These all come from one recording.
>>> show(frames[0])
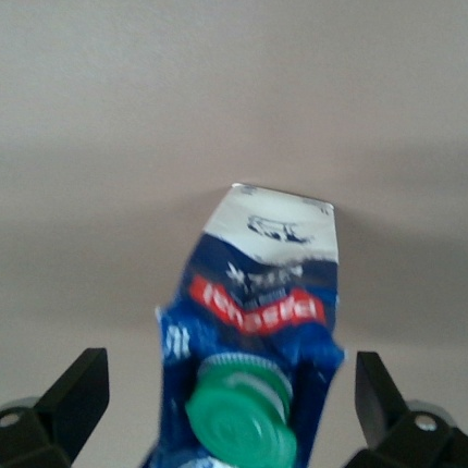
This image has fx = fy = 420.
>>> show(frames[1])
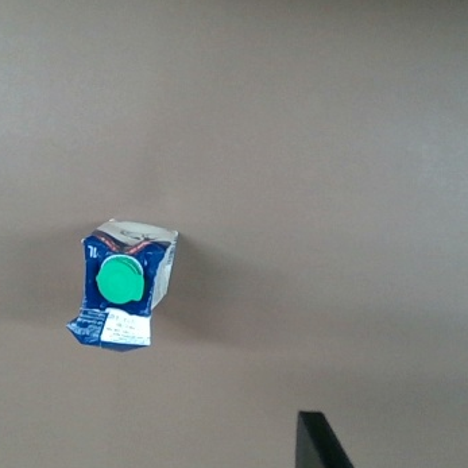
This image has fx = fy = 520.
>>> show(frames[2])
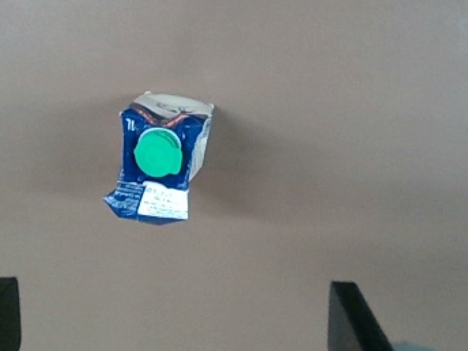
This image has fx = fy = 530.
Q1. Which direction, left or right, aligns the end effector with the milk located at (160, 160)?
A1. Looks like left.

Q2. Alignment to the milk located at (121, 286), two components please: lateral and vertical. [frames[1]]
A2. Shift 0.029m left and 0.000m up.

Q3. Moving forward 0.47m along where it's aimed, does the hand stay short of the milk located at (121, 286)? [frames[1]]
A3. no

